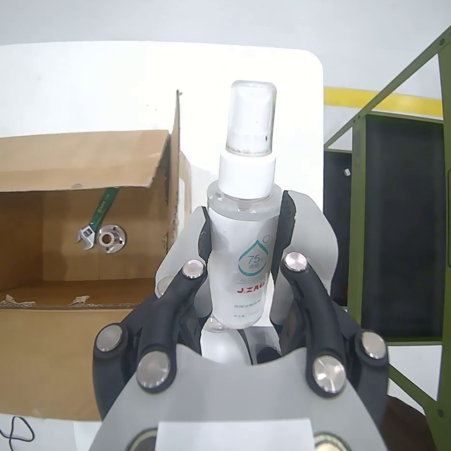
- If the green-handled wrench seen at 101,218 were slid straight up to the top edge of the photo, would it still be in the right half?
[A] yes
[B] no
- [B] no
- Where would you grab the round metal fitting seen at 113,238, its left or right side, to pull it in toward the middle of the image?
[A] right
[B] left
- [A] right
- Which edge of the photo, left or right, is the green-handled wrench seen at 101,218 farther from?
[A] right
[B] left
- [A] right
